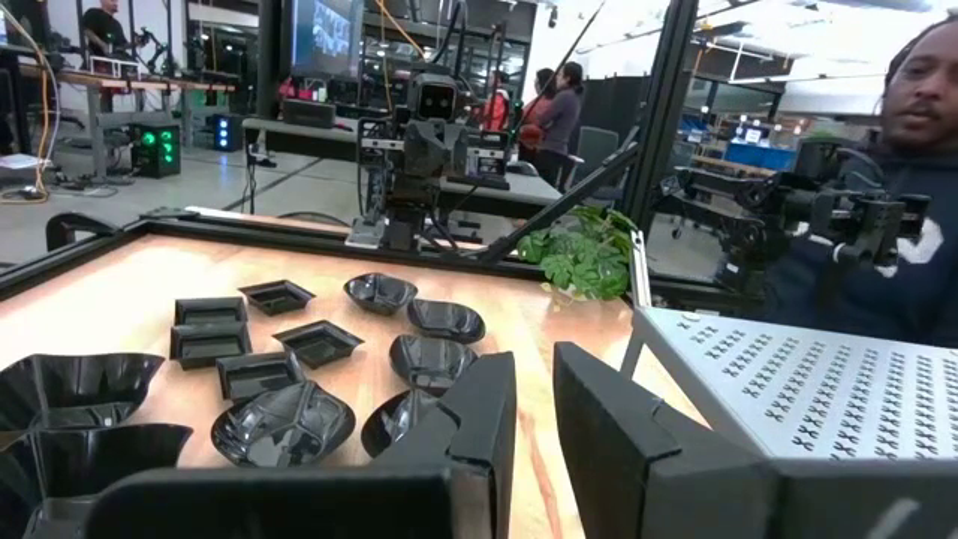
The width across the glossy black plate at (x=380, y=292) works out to 0.081 m.
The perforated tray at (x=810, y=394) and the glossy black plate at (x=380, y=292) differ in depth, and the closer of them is the perforated tray.
